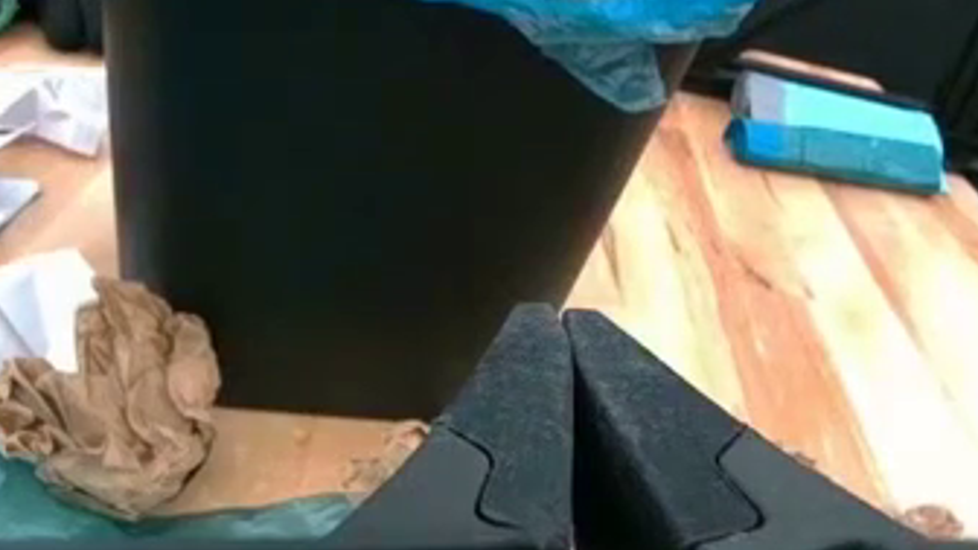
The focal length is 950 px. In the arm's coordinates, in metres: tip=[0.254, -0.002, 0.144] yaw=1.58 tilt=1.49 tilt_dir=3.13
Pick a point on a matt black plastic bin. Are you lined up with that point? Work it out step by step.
Matt black plastic bin: at (330, 184)
Going straight down, the gripper lands: below the picture
Error right in the picture ≈ -0.039 m
Error up in the picture ≈ 0.113 m
Picture right, in the arm's axes = (cos(yaw), sin(yaw)) = (cos(1.58), sin(1.58)) = (-0.009, 1.000)
Picture up, in the arm's axes = (-sin(yaw), cos(yaw)) = (-1.000, -0.009)
Move = error right × picture right + error up × picture up = -0.039 × (-0.009, 1.000) + 0.113 × (-1.000, -0.009) = (-0.113, -0.040) m
Target = tip + move = (0.254, -0.002) + (-0.113, -0.040) = (0.141, -0.042) m
Length of the move = √((-0.113)² + (-0.040)²) = 0.120 m
Lined up (within 0.02 m)? 0.120 ≥ 0.02, so no
